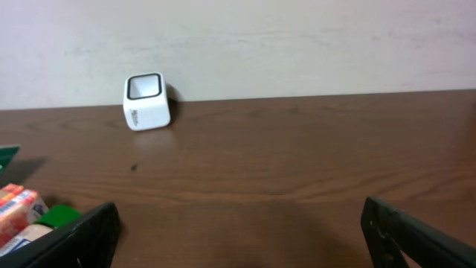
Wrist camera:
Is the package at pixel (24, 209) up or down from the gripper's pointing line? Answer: down
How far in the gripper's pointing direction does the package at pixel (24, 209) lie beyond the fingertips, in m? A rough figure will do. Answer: 0.14
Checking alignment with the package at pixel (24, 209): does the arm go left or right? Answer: left
